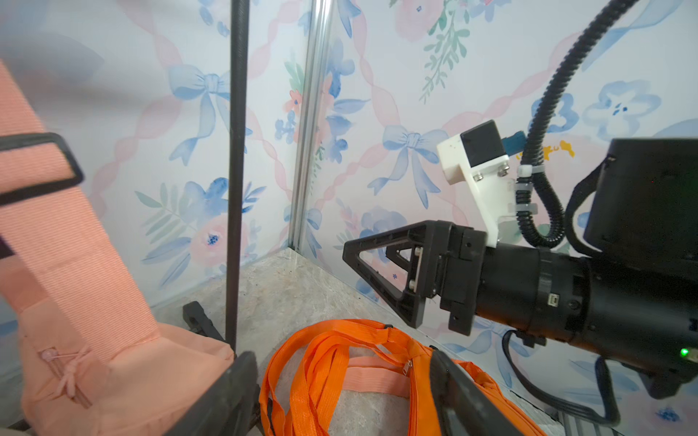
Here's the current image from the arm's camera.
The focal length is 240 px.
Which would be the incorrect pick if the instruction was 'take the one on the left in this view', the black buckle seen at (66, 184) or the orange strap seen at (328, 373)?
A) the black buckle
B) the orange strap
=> B)
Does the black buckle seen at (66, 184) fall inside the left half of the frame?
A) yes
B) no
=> A)
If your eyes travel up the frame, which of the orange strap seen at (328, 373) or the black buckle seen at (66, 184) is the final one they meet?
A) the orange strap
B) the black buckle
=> B)
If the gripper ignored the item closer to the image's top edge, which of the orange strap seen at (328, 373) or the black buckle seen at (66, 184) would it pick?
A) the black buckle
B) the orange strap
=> B)
